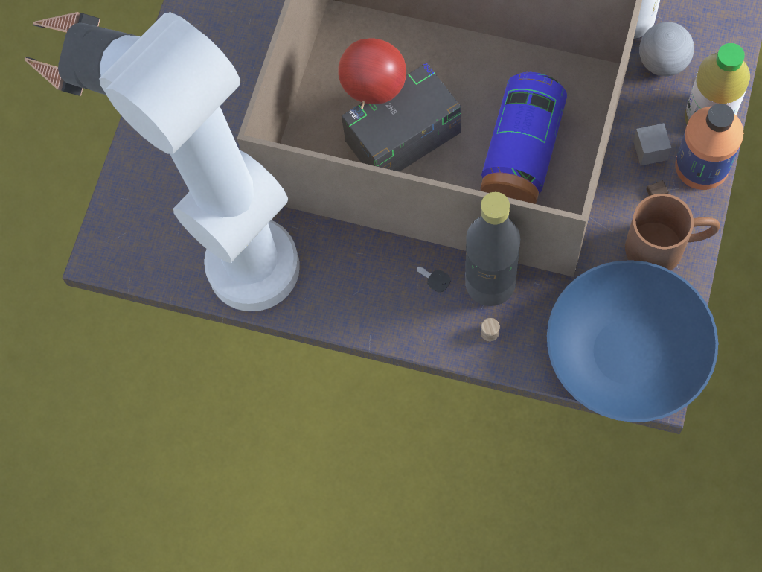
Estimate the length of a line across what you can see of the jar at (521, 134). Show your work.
Physical span ≈ 7.2 cm
Endpoints: (495, 128), (553, 143)
Span in the image = √((553 − 495)² + (143 − 128)²) = 60 px
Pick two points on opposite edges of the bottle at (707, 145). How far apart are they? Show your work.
Physical span ≈ 6.2 cm
Endpoints: (683, 137), (735, 154)
Span in the image = √((735 − 683)² + (154 − 137)²) = 55 px
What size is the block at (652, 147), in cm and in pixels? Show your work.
Physical span ≈ 4.4 cm
Endpoints: (648, 127), (655, 162)
Span in the image = √((655 − 648)² + (162 − 127)²) = 36 px
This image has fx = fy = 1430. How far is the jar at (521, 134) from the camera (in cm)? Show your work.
Depth = focal length × physical span ÷ span in the image = 1430 × 7.2 ÷ 60 = 171.6 cm
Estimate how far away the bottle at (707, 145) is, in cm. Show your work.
Depth = focal length × physical span ÷ span in the image = 1430 × 6.2 ÷ 55 = 161.2 cm
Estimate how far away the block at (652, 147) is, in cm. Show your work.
Depth = focal length × physical span ÷ span in the image = 1430 × 4.4 ÷ 36 = 174.8 cm
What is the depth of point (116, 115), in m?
2.763
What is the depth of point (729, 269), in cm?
259.1
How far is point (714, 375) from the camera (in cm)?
252.4
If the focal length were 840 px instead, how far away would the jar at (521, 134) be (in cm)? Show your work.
Depth = focal length × physical span ÷ span in the image = 840 × 7.2 ÷ 60 = 100.8 cm
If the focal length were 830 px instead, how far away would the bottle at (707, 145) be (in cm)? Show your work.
Depth = focal length × physical span ÷ span in the image = 830 × 6.2 ÷ 55 = 93.6 cm
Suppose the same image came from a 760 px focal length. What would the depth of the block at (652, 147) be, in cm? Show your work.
Depth = focal length × physical span ÷ span in the image = 760 × 4.4 ÷ 36 = 92.9 cm
